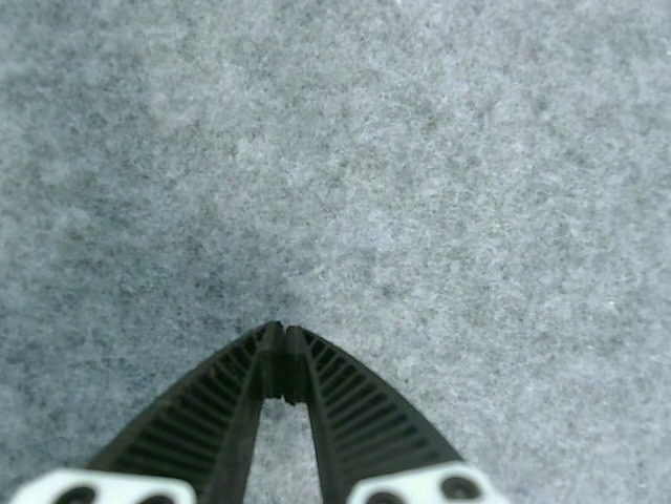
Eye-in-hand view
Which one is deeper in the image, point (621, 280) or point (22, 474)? point (621, 280)
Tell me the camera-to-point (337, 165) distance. 14.4 centimeters
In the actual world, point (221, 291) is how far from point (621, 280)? 12.0 centimeters
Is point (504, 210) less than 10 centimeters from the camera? no
